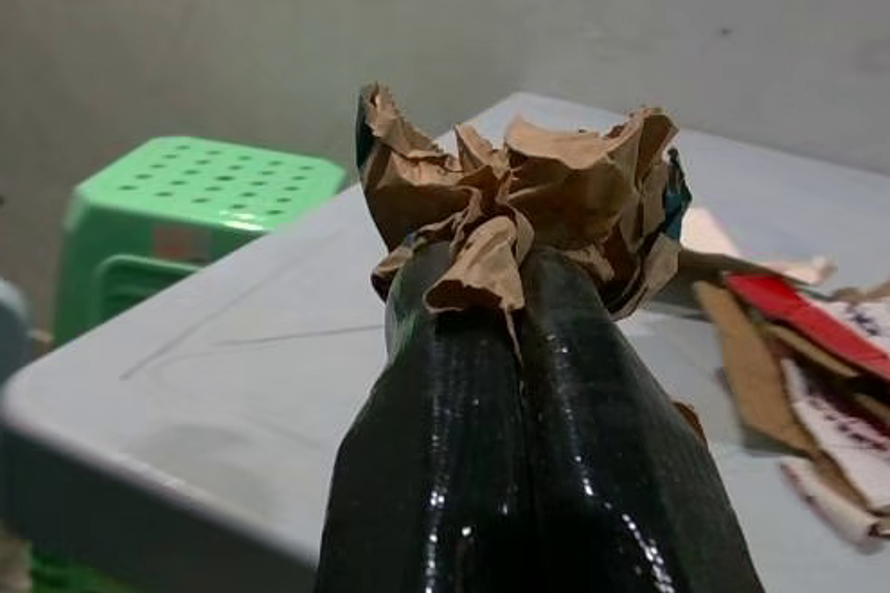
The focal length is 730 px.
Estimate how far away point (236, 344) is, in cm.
26.5
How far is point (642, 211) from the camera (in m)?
0.126
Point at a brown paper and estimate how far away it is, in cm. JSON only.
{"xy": [581, 194], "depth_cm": 11.4}
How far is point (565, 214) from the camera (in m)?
0.117
